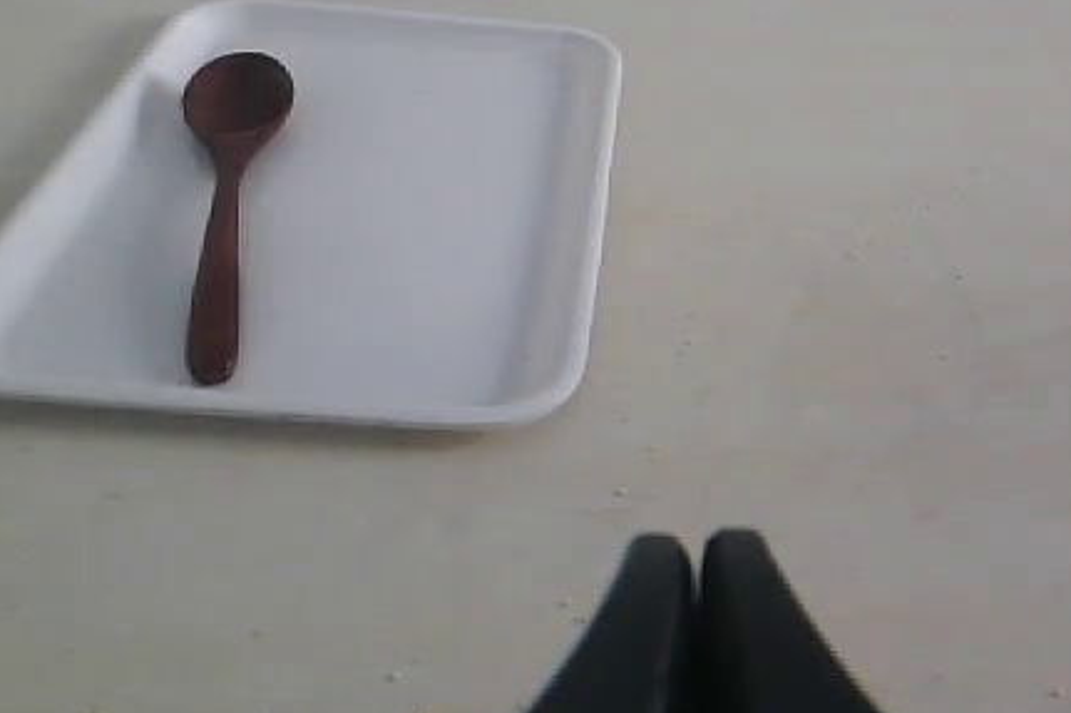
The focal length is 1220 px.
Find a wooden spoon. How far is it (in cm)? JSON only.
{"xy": [239, 95], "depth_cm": 47.9}
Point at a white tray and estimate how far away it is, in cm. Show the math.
Location: (426, 197)
Endpoints: (36, 189), (600, 240)
Apparent size = √((600 - 36)² + (240 - 189)²) = 566 px
True size ≈ 19.4 cm
Depth = focal length × true size / apparent size = 1220 × 19.4 / 566 = 41.8 cm
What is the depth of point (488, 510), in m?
0.34
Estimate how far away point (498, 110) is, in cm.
51.7
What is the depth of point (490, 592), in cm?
32.2
